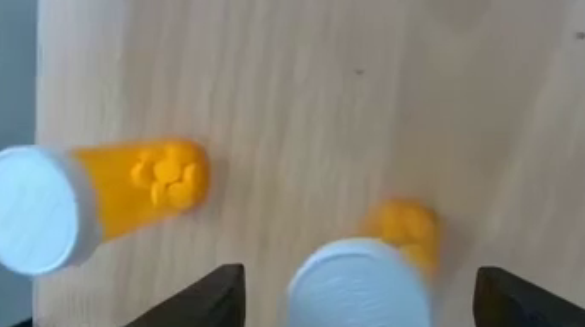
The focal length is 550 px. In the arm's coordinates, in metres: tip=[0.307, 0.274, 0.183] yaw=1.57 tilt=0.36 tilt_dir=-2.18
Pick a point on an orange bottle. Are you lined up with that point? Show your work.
Orange bottle: at (359, 310)
Going straight down, the gripper lands at: (372, 293)
Offset right in the image ~ 0.002 m
Offset up in the image ~ 0.003 m
Image right, in the arm's axes = (cos(yaw), sin(yaw)) = (cos(1.57), sin(1.57)) = (0.001, 1.000)
Image up, in the arm's axes = (-sin(yaw), cos(yaw)) = (-1.000, 0.001)
Move = offset right * image right + offset up * image up = 0.002 * (0.001, 1.000) + 0.003 * (-1.000, 0.001) = (-0.003, 0.002) m
Goal = tip + move = (0.307, 0.274) + (-0.003, 0.002) = (0.304, 0.276) m
Distance to move = sqrt((-0.003)**2 + 0.002**2) = 0.004 m
Lined up (within 0.02 m)? 0.004 < 0.02, so yes
